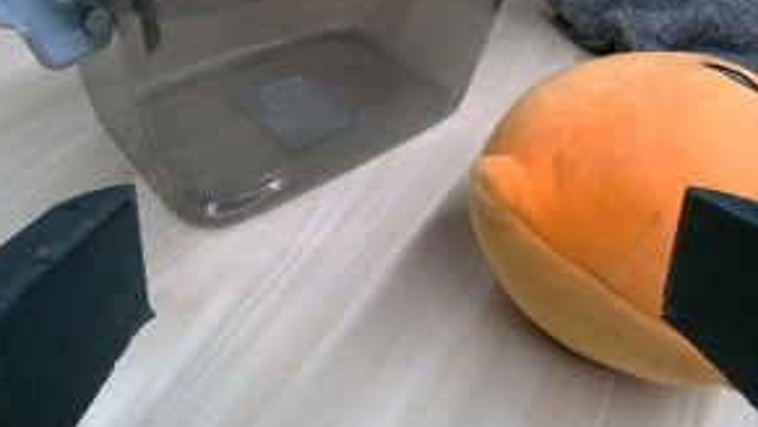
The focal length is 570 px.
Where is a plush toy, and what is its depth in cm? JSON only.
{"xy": [647, 123], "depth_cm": 18.6}
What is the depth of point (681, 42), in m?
0.39
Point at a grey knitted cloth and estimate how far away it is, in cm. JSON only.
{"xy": [735, 19], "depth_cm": 40.4}
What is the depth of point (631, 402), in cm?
21.6
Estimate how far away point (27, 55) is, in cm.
36.0
